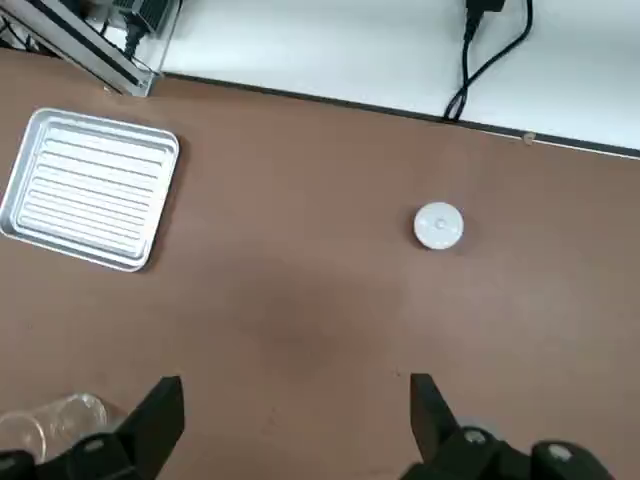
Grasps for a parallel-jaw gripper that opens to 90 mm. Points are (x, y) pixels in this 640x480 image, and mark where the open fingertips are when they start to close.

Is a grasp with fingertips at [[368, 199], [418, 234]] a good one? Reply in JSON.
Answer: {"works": false, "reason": "finger_hits_object"}

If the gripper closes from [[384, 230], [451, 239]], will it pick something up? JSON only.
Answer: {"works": false, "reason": "finger_hits_object"}

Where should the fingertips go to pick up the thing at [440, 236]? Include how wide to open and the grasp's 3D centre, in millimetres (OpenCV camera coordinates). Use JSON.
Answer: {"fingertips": [[408, 213], [463, 245]], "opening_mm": 72, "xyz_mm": [131, -14, 443]}

